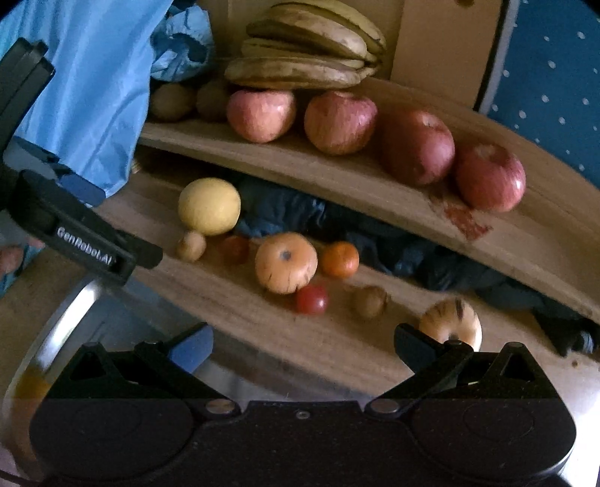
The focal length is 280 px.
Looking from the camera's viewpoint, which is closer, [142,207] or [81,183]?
[81,183]

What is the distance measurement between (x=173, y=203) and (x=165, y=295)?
0.390ft

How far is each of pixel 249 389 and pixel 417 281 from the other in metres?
0.17

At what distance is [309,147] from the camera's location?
0.24m

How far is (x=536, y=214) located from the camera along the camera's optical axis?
0.690ft

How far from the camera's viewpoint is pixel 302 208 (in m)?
0.23

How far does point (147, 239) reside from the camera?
0.25m

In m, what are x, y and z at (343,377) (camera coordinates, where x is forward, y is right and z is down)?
(0.182, 0.028, 0.082)

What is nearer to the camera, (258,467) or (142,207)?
(258,467)

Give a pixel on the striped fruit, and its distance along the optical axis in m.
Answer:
(452,324), 0.168 m

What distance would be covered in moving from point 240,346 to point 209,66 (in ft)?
0.93

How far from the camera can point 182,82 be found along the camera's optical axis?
0.843 feet

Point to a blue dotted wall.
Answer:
[555, 94]

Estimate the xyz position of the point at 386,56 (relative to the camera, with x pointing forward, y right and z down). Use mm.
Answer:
(207, 79, -192)

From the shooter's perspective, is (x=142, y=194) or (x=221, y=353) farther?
(x=142, y=194)

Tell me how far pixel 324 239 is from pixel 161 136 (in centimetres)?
20.7

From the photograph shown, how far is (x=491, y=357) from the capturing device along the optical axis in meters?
0.07

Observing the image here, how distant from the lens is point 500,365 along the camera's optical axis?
6.5cm

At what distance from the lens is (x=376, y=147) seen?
0.23 metres
